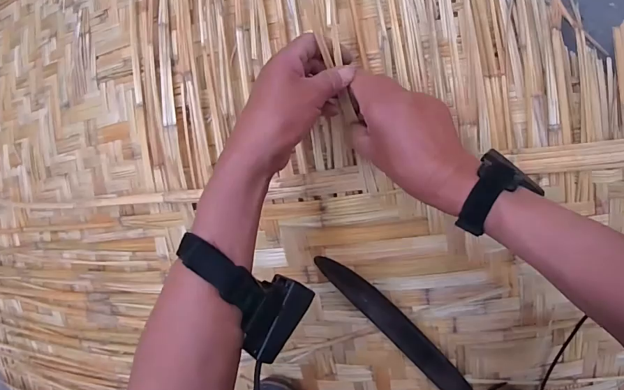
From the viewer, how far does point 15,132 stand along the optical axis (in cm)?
62.2

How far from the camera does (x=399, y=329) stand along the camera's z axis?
0.460m

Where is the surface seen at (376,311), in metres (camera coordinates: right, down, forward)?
(0.069, 0.130, 0.461)

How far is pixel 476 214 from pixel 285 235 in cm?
23.2

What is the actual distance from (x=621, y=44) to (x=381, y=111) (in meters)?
0.263

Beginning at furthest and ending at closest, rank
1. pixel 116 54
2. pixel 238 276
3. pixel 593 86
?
pixel 116 54
pixel 593 86
pixel 238 276

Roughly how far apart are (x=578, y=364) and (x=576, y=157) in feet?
0.873

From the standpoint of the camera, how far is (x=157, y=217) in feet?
1.719

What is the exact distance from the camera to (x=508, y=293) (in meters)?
0.429

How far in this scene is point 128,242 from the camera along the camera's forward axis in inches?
21.91

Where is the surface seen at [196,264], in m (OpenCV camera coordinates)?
(-0.081, 0.049, 0.289)

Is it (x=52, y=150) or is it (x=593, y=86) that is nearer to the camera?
(x=593, y=86)

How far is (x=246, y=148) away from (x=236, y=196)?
0.115 feet

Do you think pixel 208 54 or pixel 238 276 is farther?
pixel 208 54

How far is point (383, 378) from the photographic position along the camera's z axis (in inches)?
19.56

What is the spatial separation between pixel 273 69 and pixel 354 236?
8.13 inches

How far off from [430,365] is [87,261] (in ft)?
1.702

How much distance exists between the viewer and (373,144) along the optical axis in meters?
0.367

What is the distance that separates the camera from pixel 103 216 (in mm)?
585

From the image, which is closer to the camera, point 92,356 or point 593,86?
point 593,86

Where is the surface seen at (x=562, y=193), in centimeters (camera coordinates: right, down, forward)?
(25.6, 0.3, 38.9)

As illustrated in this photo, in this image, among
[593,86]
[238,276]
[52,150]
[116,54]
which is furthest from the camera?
[52,150]

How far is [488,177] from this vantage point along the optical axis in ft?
1.041
